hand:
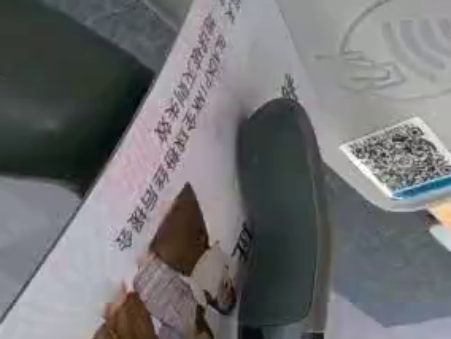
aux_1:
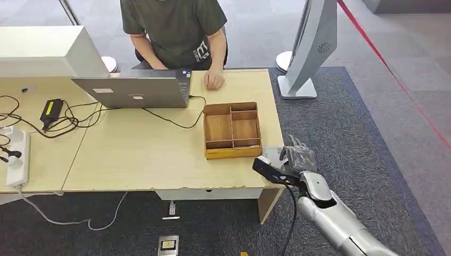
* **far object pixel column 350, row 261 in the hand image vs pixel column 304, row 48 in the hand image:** Pixel column 350, row 261 in the hand image
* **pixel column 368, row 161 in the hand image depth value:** 0.17 m
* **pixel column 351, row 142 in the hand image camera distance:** 0.16 m
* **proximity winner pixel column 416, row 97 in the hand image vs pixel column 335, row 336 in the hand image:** Pixel column 416, row 97 in the hand image
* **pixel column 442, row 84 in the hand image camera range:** 0.14 m
